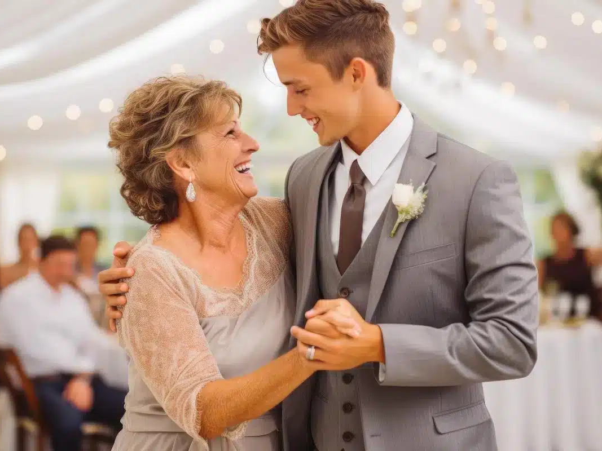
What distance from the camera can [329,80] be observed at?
185cm

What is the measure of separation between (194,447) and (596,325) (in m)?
4.27

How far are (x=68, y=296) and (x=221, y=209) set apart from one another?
129 inches

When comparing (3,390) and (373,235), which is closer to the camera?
(373,235)

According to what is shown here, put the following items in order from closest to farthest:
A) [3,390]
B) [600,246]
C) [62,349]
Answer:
[62,349] → [3,390] → [600,246]

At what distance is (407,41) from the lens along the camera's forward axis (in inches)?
264

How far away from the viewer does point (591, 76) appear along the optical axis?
6.47 metres

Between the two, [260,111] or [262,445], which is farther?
[260,111]

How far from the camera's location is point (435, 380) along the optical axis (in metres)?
1.64

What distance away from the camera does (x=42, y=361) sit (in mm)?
4707

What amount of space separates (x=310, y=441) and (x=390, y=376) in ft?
1.65

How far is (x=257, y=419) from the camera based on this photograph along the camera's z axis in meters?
2.02

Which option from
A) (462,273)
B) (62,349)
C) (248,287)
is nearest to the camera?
(462,273)

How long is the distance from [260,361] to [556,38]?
456 centimetres

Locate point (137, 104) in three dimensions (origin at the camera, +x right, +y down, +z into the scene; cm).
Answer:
(-45, -33, 203)

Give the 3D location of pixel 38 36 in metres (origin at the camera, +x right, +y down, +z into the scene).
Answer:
(-1.75, -1.26, 4.94)

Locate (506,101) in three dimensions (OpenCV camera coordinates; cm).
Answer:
(219, -133, 793)

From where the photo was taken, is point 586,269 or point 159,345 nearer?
point 159,345

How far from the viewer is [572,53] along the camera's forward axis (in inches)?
234

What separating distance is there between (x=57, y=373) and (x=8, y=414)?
39.4 inches

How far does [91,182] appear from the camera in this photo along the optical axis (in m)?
9.17

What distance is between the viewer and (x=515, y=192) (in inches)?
68.8

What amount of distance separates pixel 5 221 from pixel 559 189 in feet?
21.4
